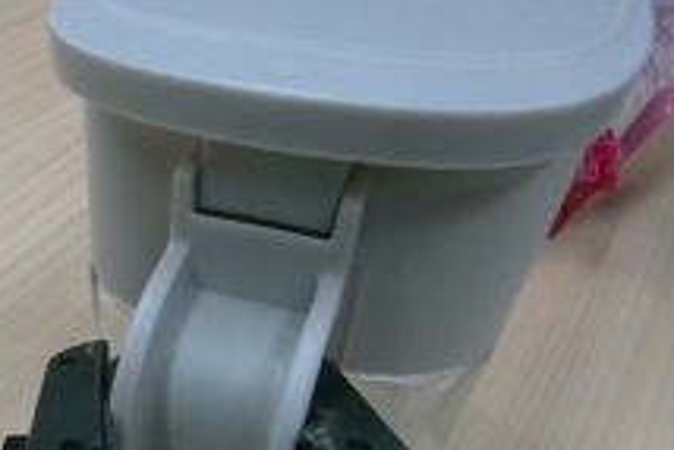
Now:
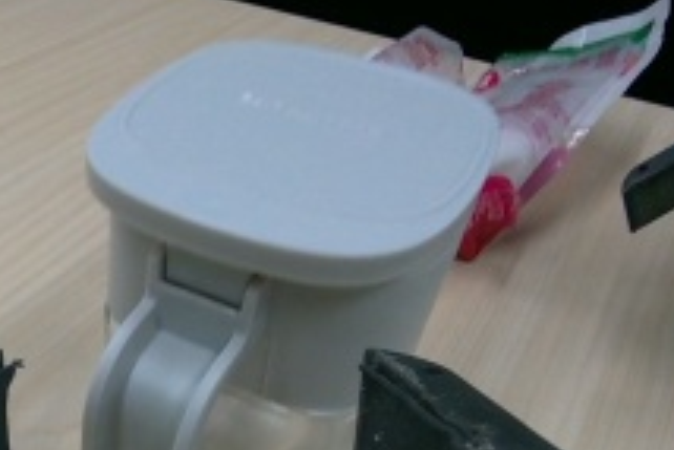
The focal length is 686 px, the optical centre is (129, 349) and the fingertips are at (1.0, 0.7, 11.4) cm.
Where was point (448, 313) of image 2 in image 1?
[531, 301]
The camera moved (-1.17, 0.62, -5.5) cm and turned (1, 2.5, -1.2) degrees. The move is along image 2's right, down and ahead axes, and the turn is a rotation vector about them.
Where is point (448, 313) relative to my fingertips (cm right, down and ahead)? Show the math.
Same point in image 1: (531, 301)
Lens distortion: small
With the camera's turn undone = (531, 301) rotated by (-1, -2.5, 1.2) degrees = (492, 322)
Parallax in x = 492 - 448 = 44 px
Pixels from centre = 492 - 129 = 363 px
Depth = (focal length · move right - pixels from centre · move ahead) / parallax = (686 · (-1.17) - 363 · (-5.5)) / 44 = (-802.62 - (-1996.5)) / 44 = 1193.88 / 44 = 27.1 cm
Right of the camera = (x - centre x) · depth / focal length = (448 - 129) · 27.1 / 686 = 12.6 cm
Down from the camera = (y - centre y) · depth / focal length = (313 - 349) · 27.1 / 686 = -1.4 cm
Offset = (right, down, depth) - fingertips = (12.6, -1.4, 27.1) - (1.0, 0.7, 11.4) = (11.6, -2.1, 15.7) cm
If I closed now, would that point be between the fingertips? no
